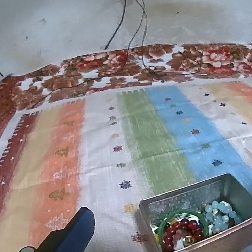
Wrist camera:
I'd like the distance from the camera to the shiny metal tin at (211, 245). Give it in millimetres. 191 mm.
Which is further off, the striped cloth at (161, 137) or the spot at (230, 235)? The striped cloth at (161, 137).
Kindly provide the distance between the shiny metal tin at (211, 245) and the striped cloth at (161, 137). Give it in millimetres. 323 mm.
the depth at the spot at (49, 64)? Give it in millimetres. 1147 mm.
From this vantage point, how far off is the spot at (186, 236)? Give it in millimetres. 256 mm.
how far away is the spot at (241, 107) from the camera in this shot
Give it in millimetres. 577 mm.
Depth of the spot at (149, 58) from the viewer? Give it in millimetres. 1072 mm.
